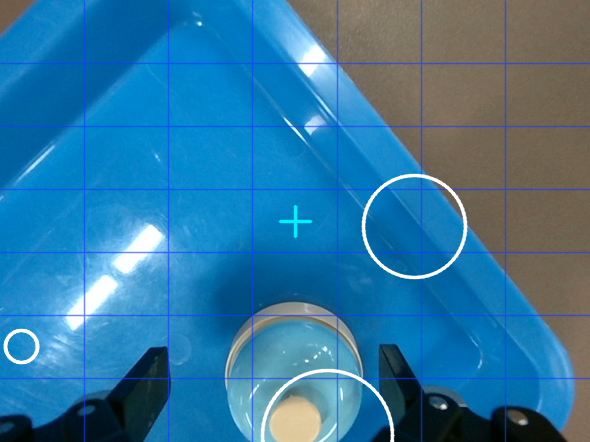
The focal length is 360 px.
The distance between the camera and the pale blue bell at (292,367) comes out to 14.5cm.
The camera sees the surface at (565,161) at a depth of 16.8cm.
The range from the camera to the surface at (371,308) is 17.4cm.
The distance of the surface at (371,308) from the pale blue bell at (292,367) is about 5.1cm.
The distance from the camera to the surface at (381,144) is 13.5cm.
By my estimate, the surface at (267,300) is 17.4cm from the camera.
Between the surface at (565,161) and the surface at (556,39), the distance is 5.6cm.
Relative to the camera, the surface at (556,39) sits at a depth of 16.0cm.
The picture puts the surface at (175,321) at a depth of 17.4cm.
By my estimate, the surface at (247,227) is 16.9cm from the camera.
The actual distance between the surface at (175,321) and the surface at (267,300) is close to 4.7cm.
